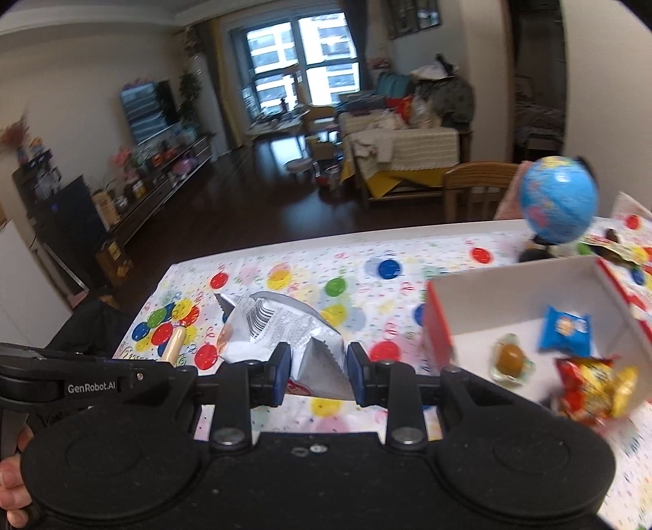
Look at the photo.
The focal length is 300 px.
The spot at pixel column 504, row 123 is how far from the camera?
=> 166 centimetres
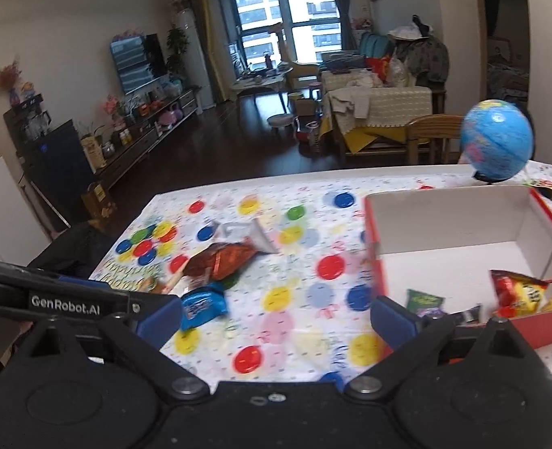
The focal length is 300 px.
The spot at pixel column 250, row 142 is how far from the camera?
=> 298 centimetres
